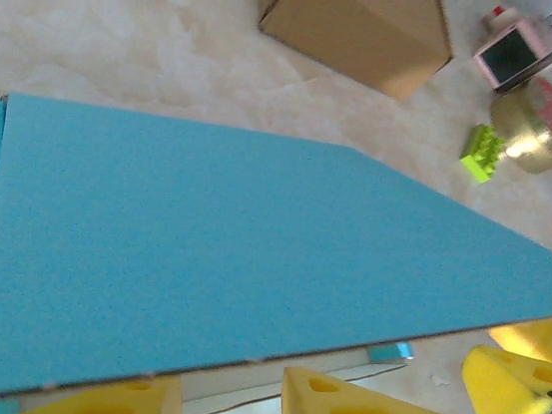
> If you covered the right half of this photo with your hand, would most of the small green toy brick seen at (480, 157) still be visible?
no
> Suppose the gripper grabbed at its current spot and missed the small green toy brick seen at (480, 157); from the camera's view, was the small green toy brick seen at (480, 157) to the right or left of the miss?
right
